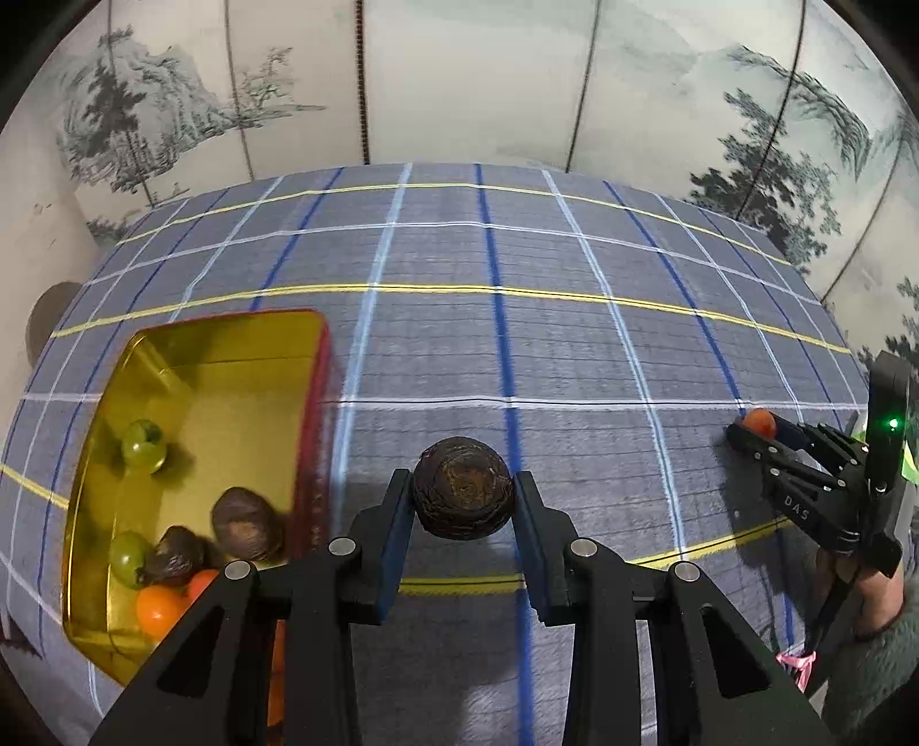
how wide would u say the dark brown wrinkled fruit at (464,488) is
Measure in centimetres. Tell me briefly.
Best guess: 3.1 centimetres.
Estimate how far from the lens the dark brown wrinkled fruit at (464,488) is. Measure in centimetres. Tell me briefly.
Somewhere near 10.3 centimetres.
